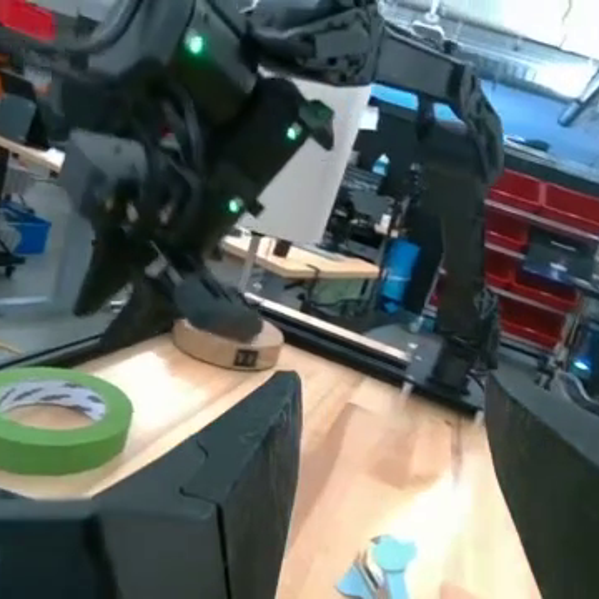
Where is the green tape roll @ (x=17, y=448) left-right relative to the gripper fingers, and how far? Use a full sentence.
To be in line with the green tape roll @ (x=17, y=448), the fingertips should slide 23.7 centimeters left.
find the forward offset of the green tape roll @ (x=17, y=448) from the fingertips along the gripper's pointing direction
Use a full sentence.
For the fingertips to be even with the green tape roll @ (x=17, y=448), the arm must advance 21.2 centimeters.
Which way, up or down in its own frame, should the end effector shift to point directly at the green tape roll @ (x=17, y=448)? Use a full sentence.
To aim directly at the green tape roll @ (x=17, y=448), the end effector must shift, in its own frame, down.
